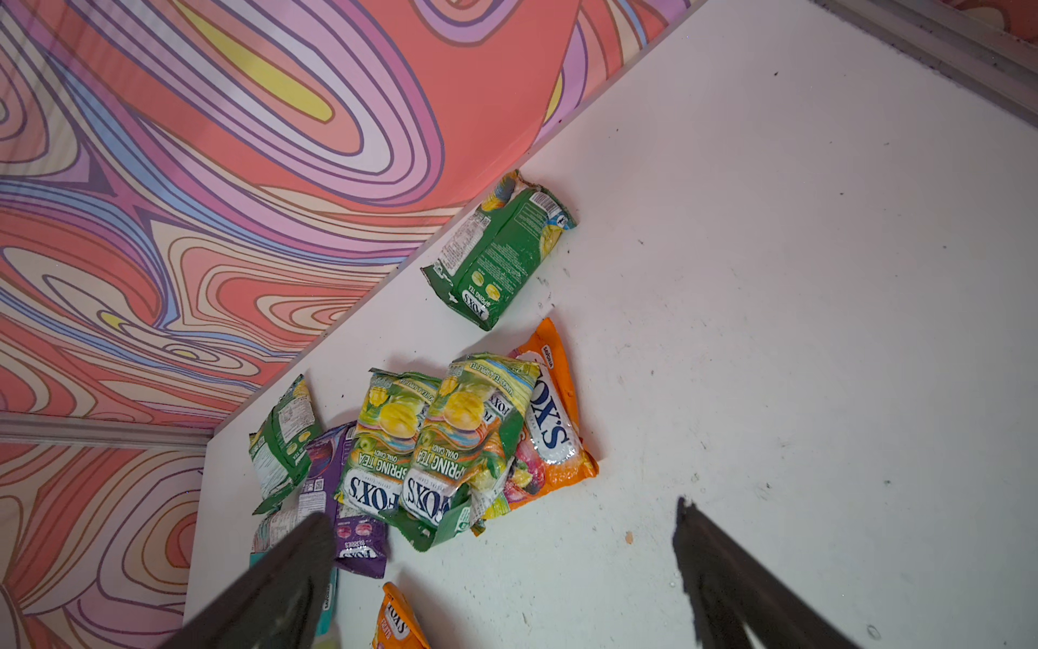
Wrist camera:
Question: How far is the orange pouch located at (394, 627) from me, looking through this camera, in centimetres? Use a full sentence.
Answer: The camera sees the orange pouch located at (394, 627) at a depth of 33.0 cm.

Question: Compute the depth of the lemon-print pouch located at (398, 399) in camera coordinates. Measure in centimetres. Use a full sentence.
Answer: The distance between the lens and the lemon-print pouch located at (398, 399) is 41.6 cm.

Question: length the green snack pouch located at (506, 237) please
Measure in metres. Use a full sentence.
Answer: The span of the green snack pouch located at (506, 237) along its longest direction is 0.159 m.

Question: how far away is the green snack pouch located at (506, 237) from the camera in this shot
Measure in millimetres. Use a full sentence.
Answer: In camera coordinates, the green snack pouch located at (506, 237) has a depth of 389 mm.

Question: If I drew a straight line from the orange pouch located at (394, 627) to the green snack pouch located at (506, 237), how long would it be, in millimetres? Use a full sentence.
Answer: distance from the orange pouch located at (394, 627) to the green snack pouch located at (506, 237) is roughly 363 mm

